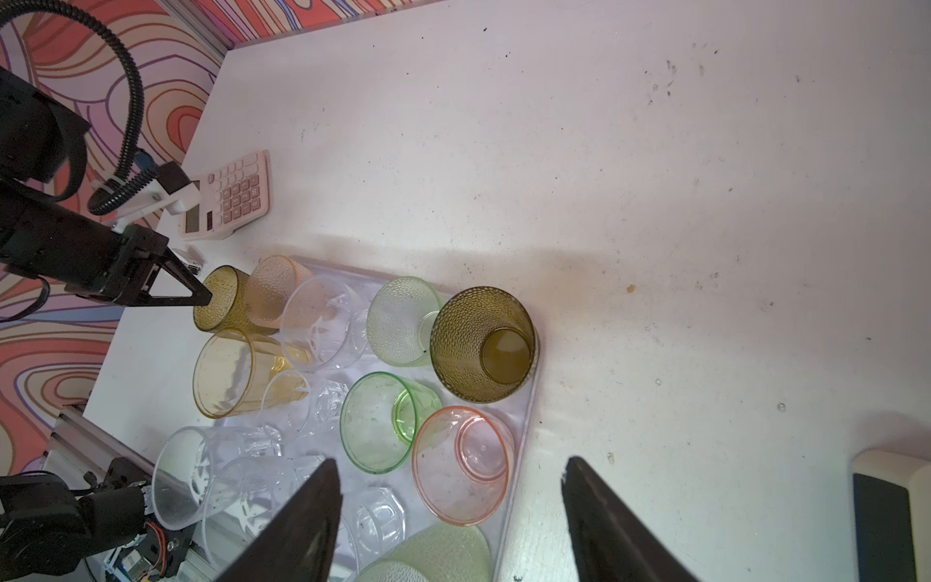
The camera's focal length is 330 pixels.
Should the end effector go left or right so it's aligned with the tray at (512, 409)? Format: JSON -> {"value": "right"}
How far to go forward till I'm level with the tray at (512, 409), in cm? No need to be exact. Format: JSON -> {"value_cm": 16}
